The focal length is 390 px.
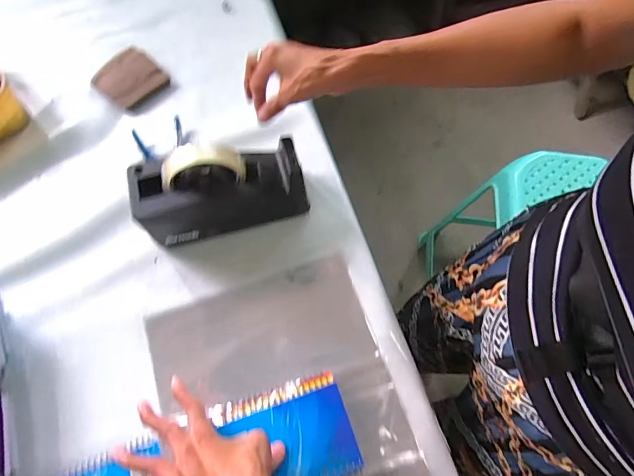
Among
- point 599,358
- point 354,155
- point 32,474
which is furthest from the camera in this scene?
point 354,155

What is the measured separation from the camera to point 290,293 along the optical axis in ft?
1.626

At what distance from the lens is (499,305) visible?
36.9 centimetres

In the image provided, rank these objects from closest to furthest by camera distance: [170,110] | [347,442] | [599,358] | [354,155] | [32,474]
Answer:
[599,358], [347,442], [32,474], [170,110], [354,155]

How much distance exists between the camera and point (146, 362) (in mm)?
465

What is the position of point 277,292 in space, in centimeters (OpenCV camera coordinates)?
(-4.9, 6.8, 49.5)

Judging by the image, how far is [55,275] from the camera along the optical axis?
0.503 metres

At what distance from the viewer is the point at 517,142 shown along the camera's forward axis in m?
1.660

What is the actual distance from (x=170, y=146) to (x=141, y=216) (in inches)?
6.85

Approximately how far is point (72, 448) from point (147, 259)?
221 millimetres

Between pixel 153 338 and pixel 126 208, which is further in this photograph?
pixel 126 208

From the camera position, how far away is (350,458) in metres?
0.372

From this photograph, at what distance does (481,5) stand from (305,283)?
192.2 cm

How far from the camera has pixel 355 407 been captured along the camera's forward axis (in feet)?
1.445

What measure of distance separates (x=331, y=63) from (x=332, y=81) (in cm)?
1.7

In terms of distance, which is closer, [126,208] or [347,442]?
[347,442]

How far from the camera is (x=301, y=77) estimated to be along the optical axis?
39.4cm

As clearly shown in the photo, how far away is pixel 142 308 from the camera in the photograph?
48.8 cm

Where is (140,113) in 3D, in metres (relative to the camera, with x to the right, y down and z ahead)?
(-0.268, -0.189, 0.598)

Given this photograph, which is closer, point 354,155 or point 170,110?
point 170,110

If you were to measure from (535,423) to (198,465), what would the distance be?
281 mm

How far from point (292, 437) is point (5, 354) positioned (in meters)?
0.360

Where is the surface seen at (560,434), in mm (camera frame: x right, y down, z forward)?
(195, 157, 316)
